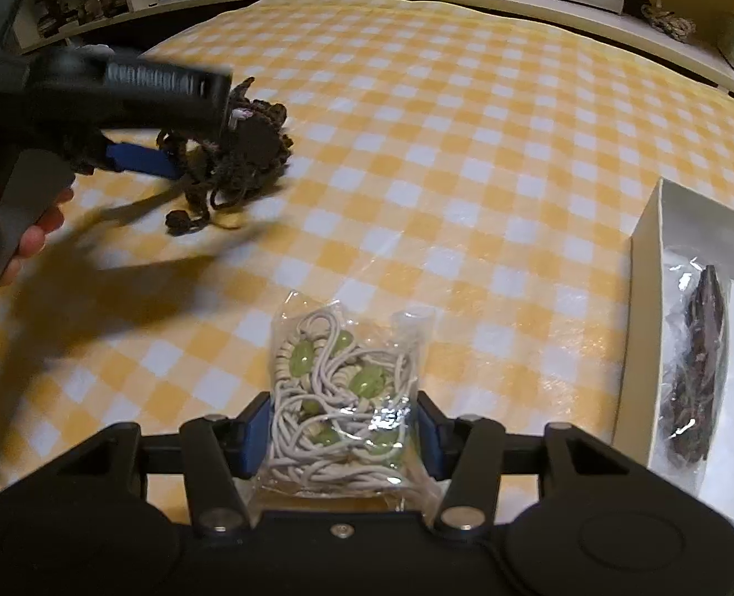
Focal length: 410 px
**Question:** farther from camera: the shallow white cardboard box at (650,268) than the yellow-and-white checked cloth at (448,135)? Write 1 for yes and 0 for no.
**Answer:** 0

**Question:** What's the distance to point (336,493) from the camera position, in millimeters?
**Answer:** ~123 millimeters

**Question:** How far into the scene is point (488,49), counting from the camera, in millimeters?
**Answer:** ~356 millimeters

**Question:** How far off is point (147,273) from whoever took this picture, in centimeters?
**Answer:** ~23.0 centimeters

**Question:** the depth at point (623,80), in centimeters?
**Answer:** ~32.6 centimeters

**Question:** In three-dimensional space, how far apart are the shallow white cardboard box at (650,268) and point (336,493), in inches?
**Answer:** ~7.2 inches

